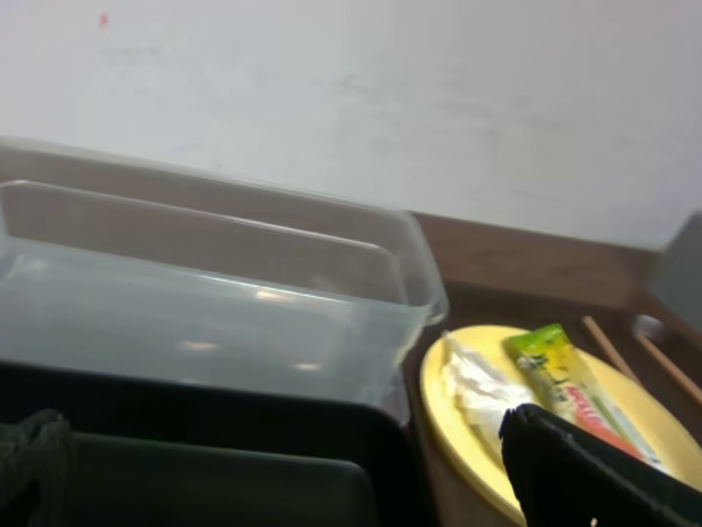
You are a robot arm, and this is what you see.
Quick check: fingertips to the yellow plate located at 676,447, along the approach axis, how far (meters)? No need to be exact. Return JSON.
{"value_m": 0.16}

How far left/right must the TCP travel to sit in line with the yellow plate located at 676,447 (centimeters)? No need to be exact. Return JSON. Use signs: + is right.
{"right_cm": 26}

